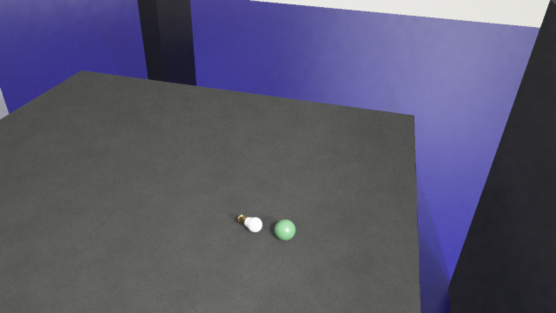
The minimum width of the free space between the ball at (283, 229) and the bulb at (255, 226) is 1 inch.
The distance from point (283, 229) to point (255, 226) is 2 inches.
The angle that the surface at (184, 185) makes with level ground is 0 deg.
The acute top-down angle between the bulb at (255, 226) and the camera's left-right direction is 31 deg.
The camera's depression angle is 33 deg.
